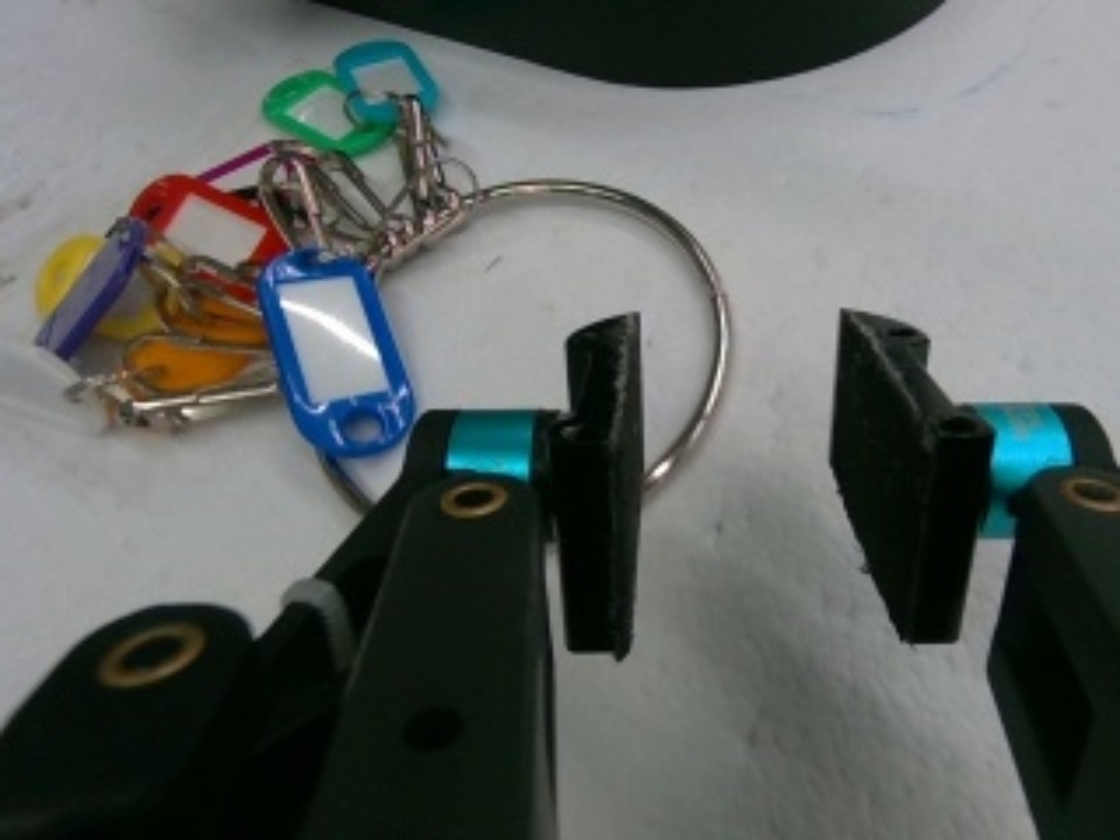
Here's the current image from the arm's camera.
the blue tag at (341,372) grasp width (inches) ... 0.8
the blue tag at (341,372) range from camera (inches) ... 5.6
